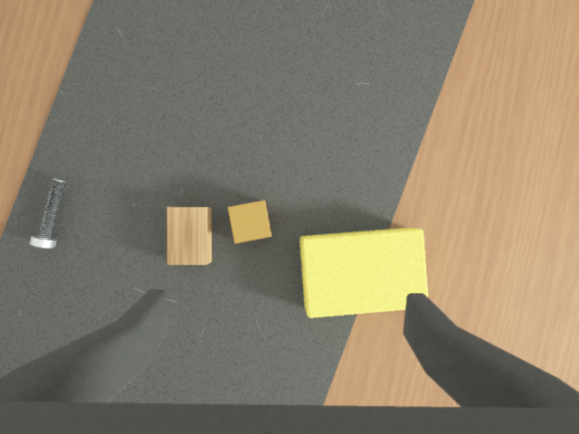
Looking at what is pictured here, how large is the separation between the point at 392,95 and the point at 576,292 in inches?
10.35

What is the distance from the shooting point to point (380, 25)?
1.121ft

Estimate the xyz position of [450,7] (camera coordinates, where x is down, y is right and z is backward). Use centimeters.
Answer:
(-20.0, 15.4, -34.5)

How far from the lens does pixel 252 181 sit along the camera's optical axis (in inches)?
13.27

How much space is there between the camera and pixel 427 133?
34.6 centimetres

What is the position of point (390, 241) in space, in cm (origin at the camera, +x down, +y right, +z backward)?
(2.1, 8.6, -31.0)

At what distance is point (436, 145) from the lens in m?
0.346

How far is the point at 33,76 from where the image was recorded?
33.0 centimetres

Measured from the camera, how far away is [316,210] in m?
0.340

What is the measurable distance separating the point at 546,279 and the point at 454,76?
216 mm

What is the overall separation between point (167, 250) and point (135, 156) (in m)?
0.095

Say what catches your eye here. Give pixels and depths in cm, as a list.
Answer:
- sponge [362,270]: 30.9 cm
- bolt [49,218]: 31.8 cm
- block [250,221]: 30.6 cm

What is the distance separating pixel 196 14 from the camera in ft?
1.097

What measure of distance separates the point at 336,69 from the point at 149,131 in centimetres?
18.3

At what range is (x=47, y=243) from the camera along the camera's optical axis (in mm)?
314
